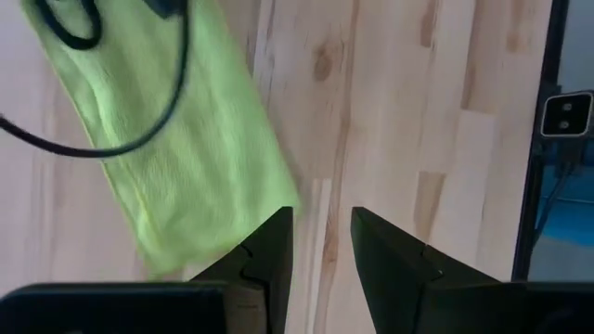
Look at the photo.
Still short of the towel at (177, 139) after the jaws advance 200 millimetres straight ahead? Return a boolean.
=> False
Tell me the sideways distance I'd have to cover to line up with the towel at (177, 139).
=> Left 0.12 metres
